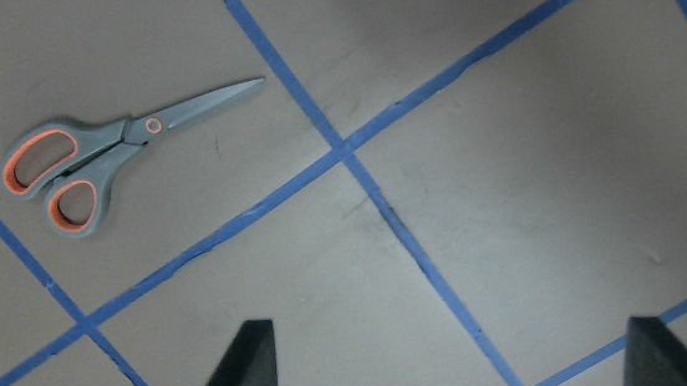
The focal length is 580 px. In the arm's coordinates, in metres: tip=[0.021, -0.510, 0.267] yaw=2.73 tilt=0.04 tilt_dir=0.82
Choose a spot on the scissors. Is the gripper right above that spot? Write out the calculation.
Scissors: pixel (92, 151)
Going straight down, the gripper lands at: (437, 152)
Offset right in the picture: about -0.238 m
Offset up in the picture: about 0.006 m
Picture right, in the arm's axes = (cos(yaw), sin(yaw)) = (cos(2.73), sin(2.73)) = (-0.916, 0.400)
Picture up, in the arm's axes = (-sin(yaw), cos(yaw)) = (-0.400, -0.916)
Move = offset right * picture right + offset up * picture up = -0.238 * (-0.916, 0.400) + 0.006 * (-0.400, -0.916) = (0.216, -0.101) m
Target = tip + move = (0.021, -0.510) + (0.216, -0.101) = (0.237, -0.611) m
Length of the move = sqrt(0.216^2 + (-0.101)^2) = 0.238 m
Lined up (within 0.02 m)? 0.238 >= 0.02, so no
